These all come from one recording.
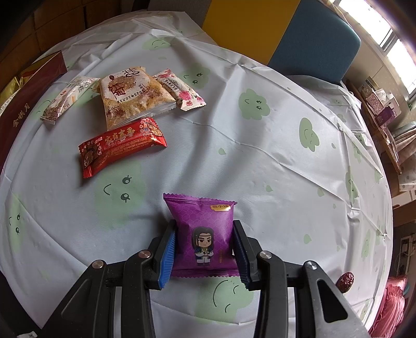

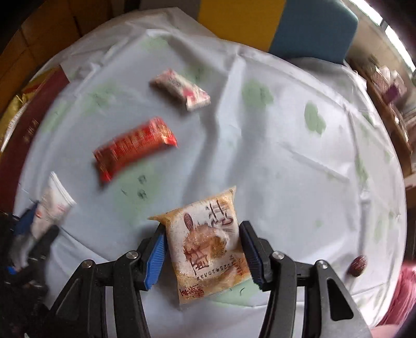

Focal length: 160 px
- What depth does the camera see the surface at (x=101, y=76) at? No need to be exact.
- Around 0.17 m.
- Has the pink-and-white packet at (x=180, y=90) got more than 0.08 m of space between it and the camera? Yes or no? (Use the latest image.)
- Yes
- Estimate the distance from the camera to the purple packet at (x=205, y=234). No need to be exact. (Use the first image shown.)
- Looks like 0.10 m.
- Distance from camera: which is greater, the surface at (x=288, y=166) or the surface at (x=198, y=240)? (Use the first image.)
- The surface at (x=288, y=166) is the farther one.
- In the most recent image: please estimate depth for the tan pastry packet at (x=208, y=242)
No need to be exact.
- About 0.10 m.
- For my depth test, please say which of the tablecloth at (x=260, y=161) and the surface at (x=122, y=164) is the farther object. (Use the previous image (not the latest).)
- The more distant is the tablecloth at (x=260, y=161).
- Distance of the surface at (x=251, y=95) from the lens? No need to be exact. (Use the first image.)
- Its depth is about 0.19 m.
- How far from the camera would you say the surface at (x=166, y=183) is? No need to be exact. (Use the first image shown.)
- Close to 0.13 m.
